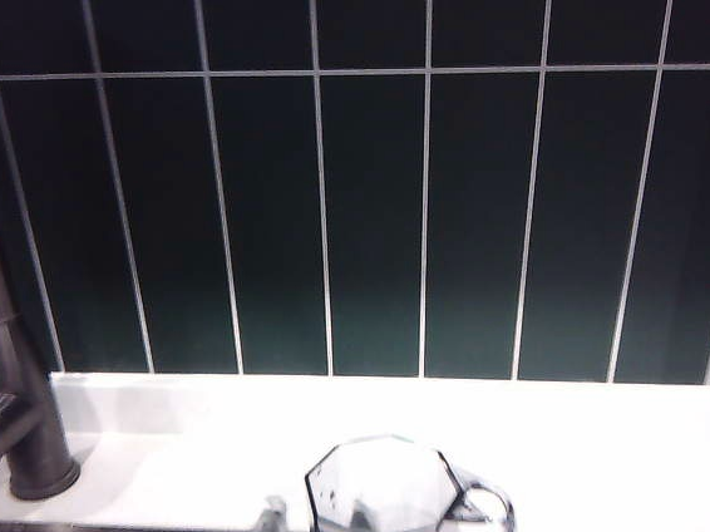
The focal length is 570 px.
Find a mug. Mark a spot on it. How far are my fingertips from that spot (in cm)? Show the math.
Where the fingertips would meet: at (317, 521), depth: about 9.6 cm
Mug: at (397, 502), depth: about 28.9 cm
Forward = object depth - fingertip depth = 28.9 - 9.6 = 19.3 cm
Right of the fingertips: about 2.2 cm
Down from the fingertips: about 6.6 cm
Distance = sqrt(forward^2 + right^2 + down^2) = sqrt(19.3^2 + 2.2^2 + 6.6^2) = 20.5 cm
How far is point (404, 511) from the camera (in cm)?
28.3
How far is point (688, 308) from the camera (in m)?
0.434
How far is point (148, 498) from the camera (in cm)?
42.8
